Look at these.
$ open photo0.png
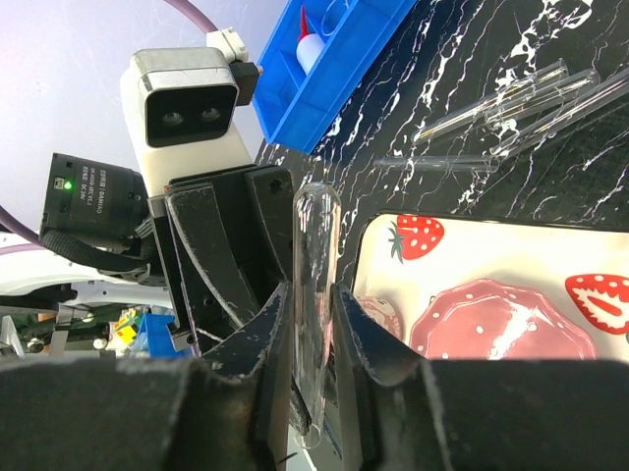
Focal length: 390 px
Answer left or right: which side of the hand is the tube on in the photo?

Right

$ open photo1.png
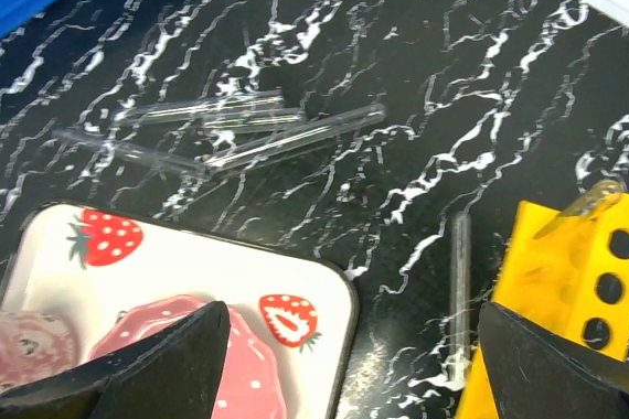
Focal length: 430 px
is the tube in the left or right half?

Left

